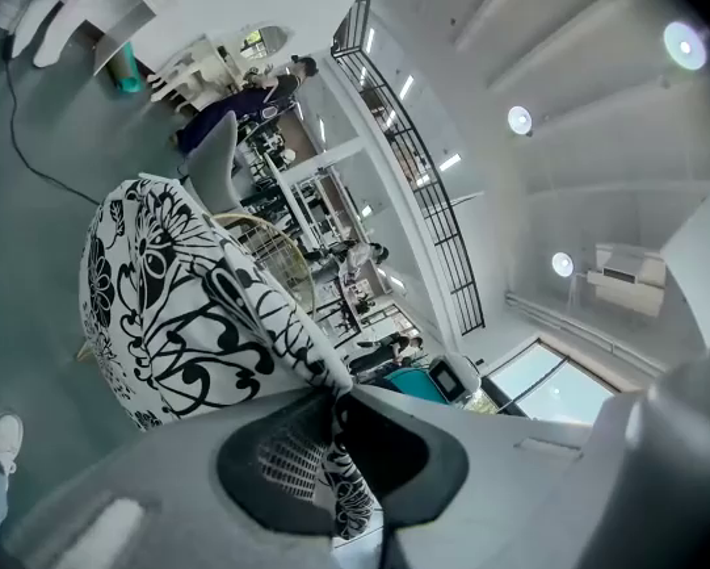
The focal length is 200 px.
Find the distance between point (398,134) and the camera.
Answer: About 3.77 m
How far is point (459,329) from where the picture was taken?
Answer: About 4.58 m
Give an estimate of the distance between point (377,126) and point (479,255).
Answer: About 3.87 m
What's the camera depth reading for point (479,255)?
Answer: About 4.79 m
